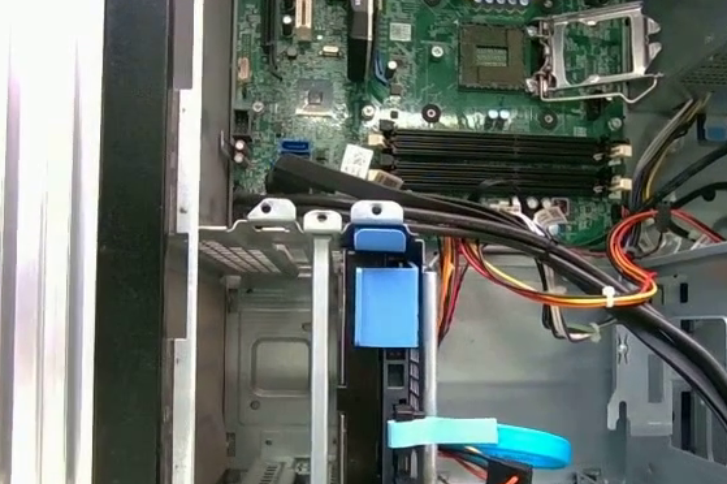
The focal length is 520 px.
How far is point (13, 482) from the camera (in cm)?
30.9
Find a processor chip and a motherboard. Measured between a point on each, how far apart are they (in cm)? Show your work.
Processor chip: at (489, 48), depth: about 32.2 cm
Motherboard: at (420, 78), depth: about 31.8 cm
Difference in the image plane: about 4.8 cm
Depth difference = 32.2 - 31.8 = 0.4 cm
Straight-line distance = sqrt(difference in the image plane^2 + depth difference^2) = sqrt(4.8^2 + 0.4^2) = 4.8 cm
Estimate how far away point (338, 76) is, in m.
0.314
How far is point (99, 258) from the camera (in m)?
0.147
